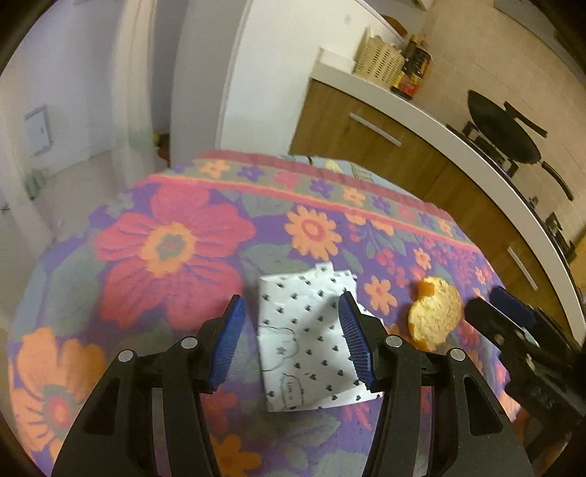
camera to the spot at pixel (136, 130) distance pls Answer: 20.2 inches
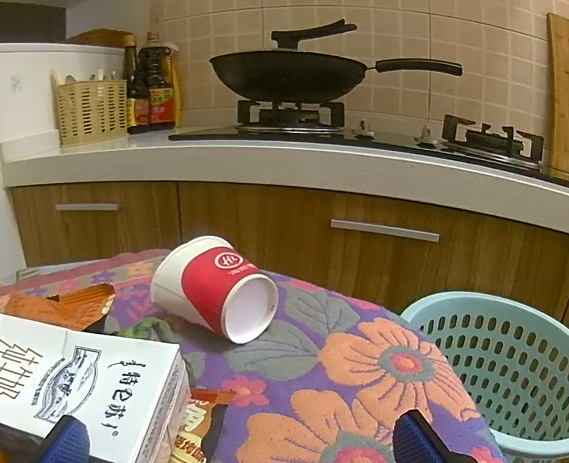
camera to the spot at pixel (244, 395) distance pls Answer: 8.6 inches
